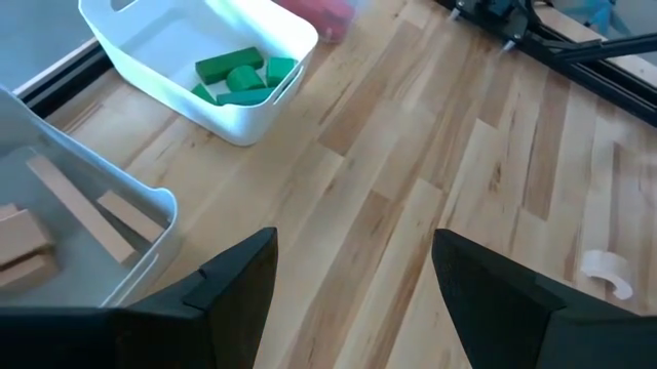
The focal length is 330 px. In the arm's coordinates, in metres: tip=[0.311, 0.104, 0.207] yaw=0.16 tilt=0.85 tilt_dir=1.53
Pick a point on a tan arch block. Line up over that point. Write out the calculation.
Tan arch block: pixel (606, 272)
Going straight down, the gripper lands at: (288, 318)
Error right in the image ≈ 0.364 m
Error up in the image ≈ 0.056 m
Image right, in the arm's axes = (cos(yaw), sin(yaw)) = (cos(0.16), sin(0.16)) = (0.987, 0.159)
Image up, in the arm's axes = (-sin(yaw), cos(yaw)) = (-0.159, 0.987)
Move = error right × image right + error up × image up = 0.364 × (0.987, 0.159) + 0.056 × (-0.159, 0.987) = (0.350, 0.113) m
Goal = tip + move = (0.311, 0.104) + (0.350, 0.113) = (0.661, 0.217) m
Length of the move = √(0.350² + 0.113²) = 0.368 m
Already lined up (within 0.02 m)? 0.368 ≥ 0.02, so no
